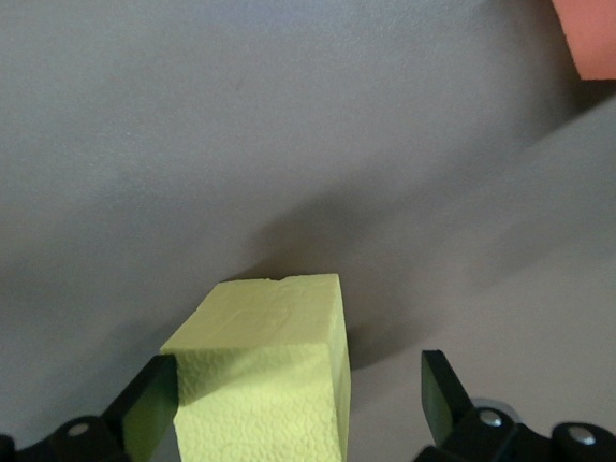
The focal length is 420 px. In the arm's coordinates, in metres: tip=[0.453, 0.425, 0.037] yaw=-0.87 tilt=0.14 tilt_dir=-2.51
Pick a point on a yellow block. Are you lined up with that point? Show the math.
Yellow block: pixel (266, 366)
Where the gripper would land: (300, 357)
Offset right in the image ~ -0.010 m
Offset up in the image ~ 0.013 m, after correcting for the viewing angle (in raw pixels, the point is below the landing spot)
Image right, in the arm's axes = (cos(yaw), sin(yaw)) = (cos(-0.87), sin(-0.87)) = (0.645, -0.764)
Image up, in the arm's axes = (-sin(yaw), cos(yaw)) = (0.764, 0.645)
Move = offset right * image right + offset up * image up = -0.010 * (0.645, -0.764) + 0.013 * (0.764, 0.645) = (0.003, 0.016) m
Goal = tip + move = (0.453, 0.425) + (0.003, 0.016) = (0.456, 0.441) m
Distance to move = sqrt(0.003**2 + 0.016**2) = 0.016 m
Lined up (within 0.02 m)? 0.016 < 0.02, so yes
